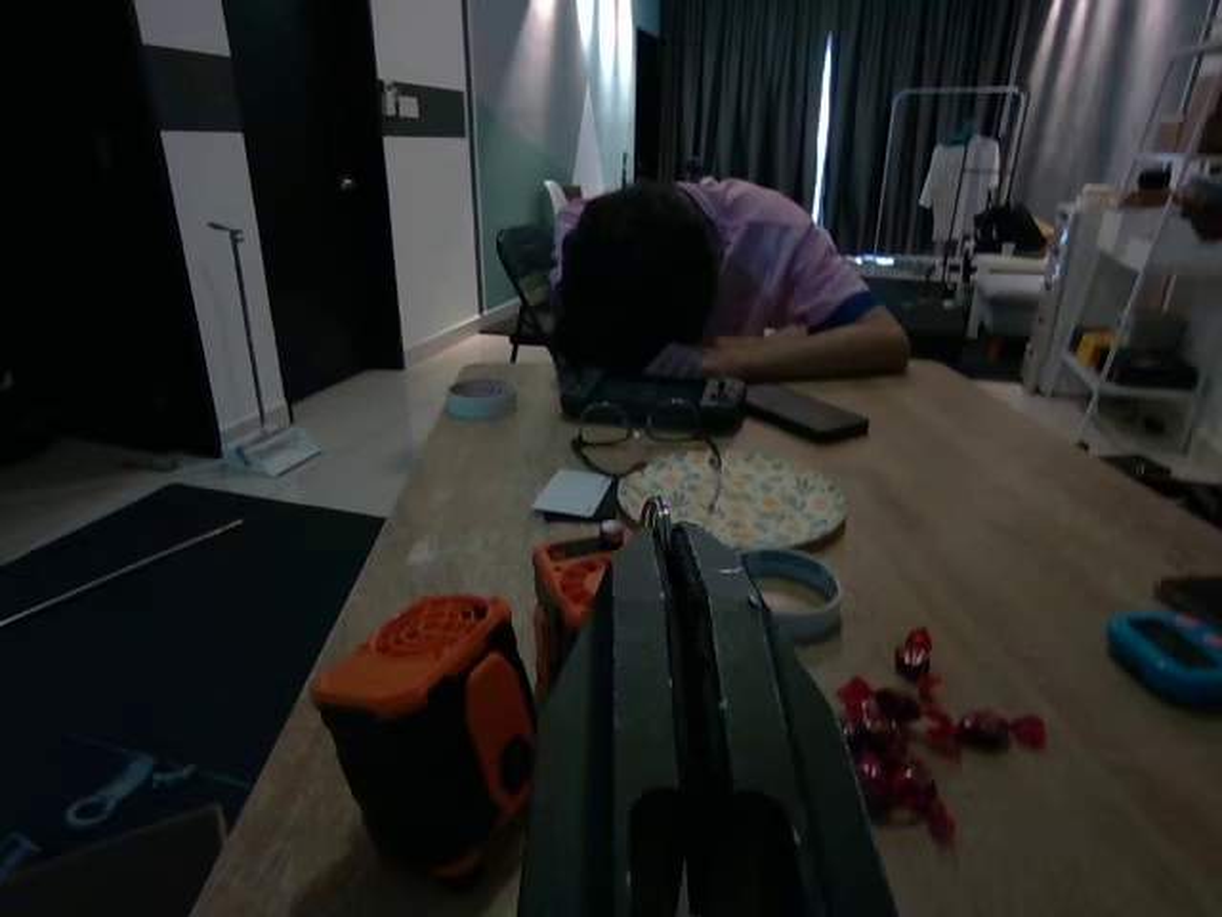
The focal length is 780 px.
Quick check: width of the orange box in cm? Roughly 8.4 cm.
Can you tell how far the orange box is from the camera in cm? Roughly 31.0 cm.
